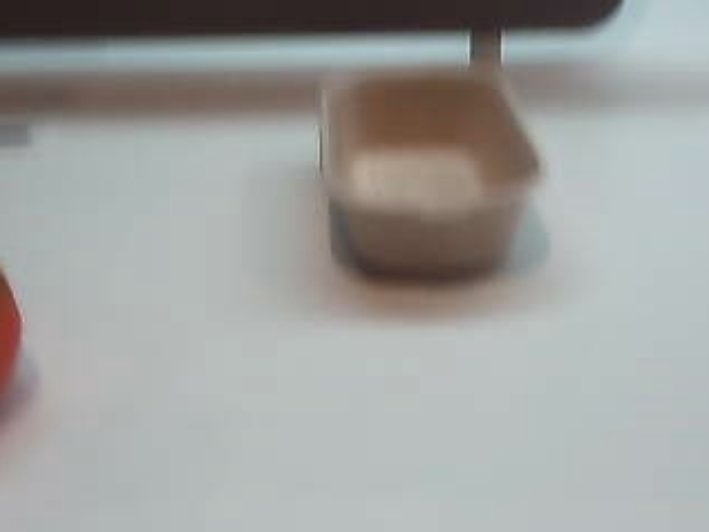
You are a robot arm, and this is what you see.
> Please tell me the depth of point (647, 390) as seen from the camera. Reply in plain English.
The picture puts point (647, 390) at a depth of 42.9 centimeters.
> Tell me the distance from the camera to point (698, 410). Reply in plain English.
The camera depth at point (698, 410) is 41.8 centimeters.
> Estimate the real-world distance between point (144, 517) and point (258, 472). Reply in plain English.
Going straight from point (144, 517) to point (258, 472) covers 4.5 centimeters.
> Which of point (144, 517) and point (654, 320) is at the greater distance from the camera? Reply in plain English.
Between point (144, 517) and point (654, 320), the more distant from the lens is point (654, 320).
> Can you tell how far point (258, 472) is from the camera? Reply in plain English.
The z-distance from the camera to point (258, 472) is 39.3 centimeters.
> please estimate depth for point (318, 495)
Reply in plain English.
Point (318, 495) sits 38.3 centimeters from the camera.
